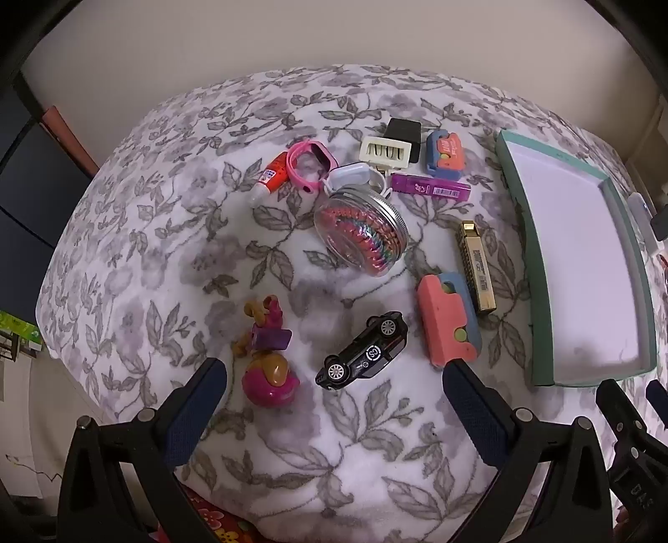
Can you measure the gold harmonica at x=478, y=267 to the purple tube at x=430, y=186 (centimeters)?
Estimated: 9.4 centimeters.
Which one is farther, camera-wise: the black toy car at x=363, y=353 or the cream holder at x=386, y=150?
The cream holder, I'd say.
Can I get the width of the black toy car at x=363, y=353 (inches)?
About 1.1 inches.
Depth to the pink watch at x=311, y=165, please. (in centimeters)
26.9 centimeters.
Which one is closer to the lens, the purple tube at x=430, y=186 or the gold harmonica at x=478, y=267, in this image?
It looks like the gold harmonica is nearer.
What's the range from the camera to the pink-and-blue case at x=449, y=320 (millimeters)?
Looks like 172 millimeters.
